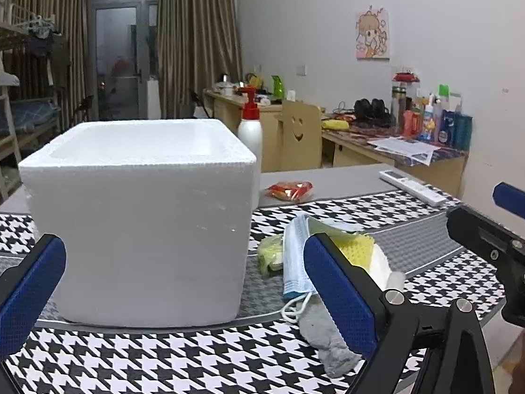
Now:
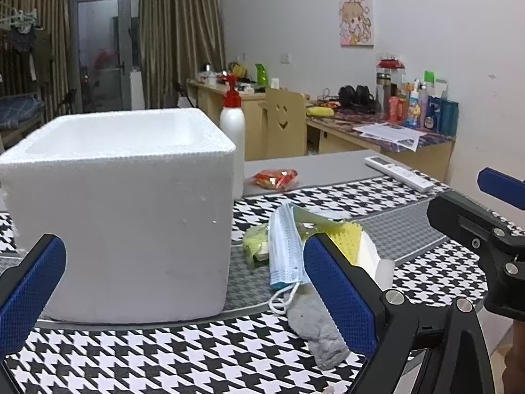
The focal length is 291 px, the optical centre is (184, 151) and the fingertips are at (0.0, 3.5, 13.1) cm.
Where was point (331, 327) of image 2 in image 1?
[339, 335]
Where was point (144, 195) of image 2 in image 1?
[164, 203]
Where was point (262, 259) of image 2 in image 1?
[276, 269]
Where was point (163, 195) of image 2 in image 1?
[183, 204]
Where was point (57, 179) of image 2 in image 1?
[80, 185]
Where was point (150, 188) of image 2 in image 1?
[167, 196]
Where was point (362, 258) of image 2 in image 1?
[374, 270]
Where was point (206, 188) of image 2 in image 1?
[226, 197]
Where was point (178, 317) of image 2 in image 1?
[193, 322]
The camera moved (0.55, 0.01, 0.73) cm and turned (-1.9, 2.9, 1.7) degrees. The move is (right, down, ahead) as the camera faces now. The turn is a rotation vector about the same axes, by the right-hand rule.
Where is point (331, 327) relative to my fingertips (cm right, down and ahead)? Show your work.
Match in image 1: (339, 335)
Lens distortion: too large to triangulate
Depth by eye ≈ 18.1 cm
Right of the camera ≈ 11.9 cm
Down from the camera ≈ 14.1 cm
Offset = (right, down, depth) - fingertips = (11.9, 14.1, 18.1) - (0.0, 3.5, 13.1) = (11.9, 10.6, 5.0) cm
If I closed now, would that point be between the fingertips? no
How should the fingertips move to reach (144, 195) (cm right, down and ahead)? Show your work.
Match in image 1: (164, 203)
Lens distortion: small
Corrected for the turn = (164, 203) rotated by (1.9, -2.9, -1.7) degrees = (151, 194)
Disparity in x = 151 - 144 = 7 px, too small to triangulate
Depth by eye ≈ 19.3 cm
Right of the camera = (x - centre x) × depth / focal length = (144 - 184) × 19.3 / 291 = -2.7 cm
Down from the camera = (y - centre y) × depth / focal length = (195 - 151) × 19.3 / 291 = 2.9 cm
Offset = (right, down, depth) - fingertips = (-2.7, 2.9, 19.3) - (0.0, 3.5, 13.1) = (-2.7, -0.6, 6.2) cm
If I closed now, would that point be between the fingertips? no
